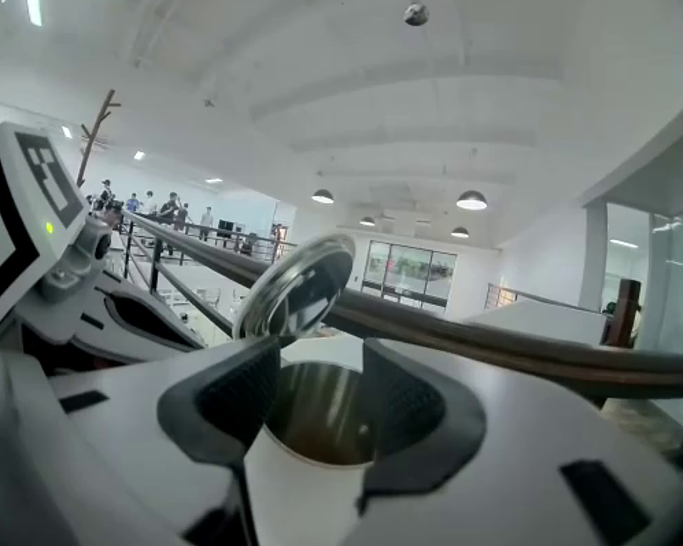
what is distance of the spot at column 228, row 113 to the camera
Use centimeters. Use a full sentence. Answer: The camera is separated from the spot at column 228, row 113 by 305.6 centimeters.
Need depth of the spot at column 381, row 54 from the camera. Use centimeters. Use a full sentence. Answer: Measured from the camera, the spot at column 381, row 54 is 174.2 centimeters away.
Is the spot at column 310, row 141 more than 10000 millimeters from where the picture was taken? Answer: Nope.
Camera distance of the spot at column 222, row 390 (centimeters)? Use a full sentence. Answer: From where the picture was taken, the spot at column 222, row 390 is about 6.8 centimeters away.
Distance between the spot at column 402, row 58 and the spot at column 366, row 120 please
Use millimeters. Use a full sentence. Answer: distance from the spot at column 402, row 58 to the spot at column 366, row 120 is roughly 1354 millimeters
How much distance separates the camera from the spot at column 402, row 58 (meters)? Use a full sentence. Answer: The camera sees the spot at column 402, row 58 at a depth of 1.742 meters.
